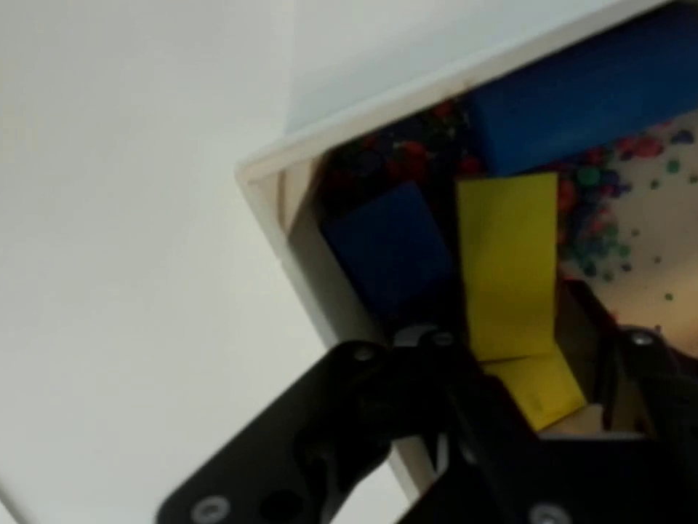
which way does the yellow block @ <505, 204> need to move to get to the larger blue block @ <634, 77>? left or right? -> Right
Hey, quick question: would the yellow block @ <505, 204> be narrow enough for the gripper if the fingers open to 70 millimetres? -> Yes
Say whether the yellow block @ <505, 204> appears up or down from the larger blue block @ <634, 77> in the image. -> Down
